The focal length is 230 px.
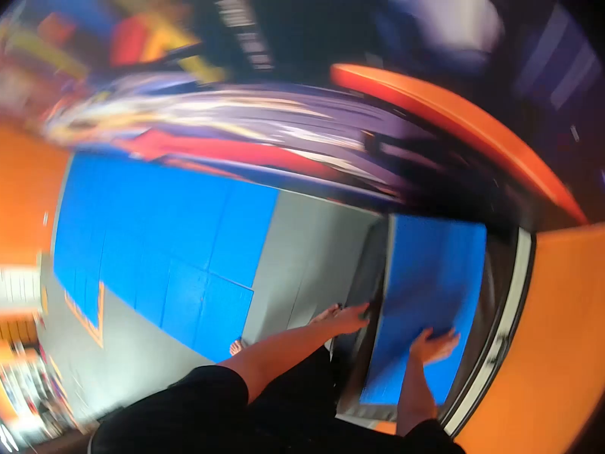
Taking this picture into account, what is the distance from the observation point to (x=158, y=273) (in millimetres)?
1508

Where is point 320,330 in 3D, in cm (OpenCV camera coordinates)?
(4.2, 22.0, 46.3)

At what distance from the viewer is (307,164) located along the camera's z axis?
3.218 feet

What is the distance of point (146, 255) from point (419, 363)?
6.237 feet

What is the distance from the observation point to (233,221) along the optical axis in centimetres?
140.6

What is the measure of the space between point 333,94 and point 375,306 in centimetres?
57.8

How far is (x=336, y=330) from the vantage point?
49.4cm

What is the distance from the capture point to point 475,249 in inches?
22.97

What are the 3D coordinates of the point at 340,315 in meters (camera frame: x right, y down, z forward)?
(0.093, 0.211, 0.526)

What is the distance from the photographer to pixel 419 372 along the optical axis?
49.9cm

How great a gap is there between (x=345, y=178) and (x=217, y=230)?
0.93 m

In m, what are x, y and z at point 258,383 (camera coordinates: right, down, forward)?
(-0.069, 0.266, 0.324)

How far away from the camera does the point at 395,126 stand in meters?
0.40

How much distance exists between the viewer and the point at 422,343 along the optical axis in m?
0.57

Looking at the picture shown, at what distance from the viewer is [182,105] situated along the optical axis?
1.663 feet

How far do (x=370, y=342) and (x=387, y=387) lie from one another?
0.18 m
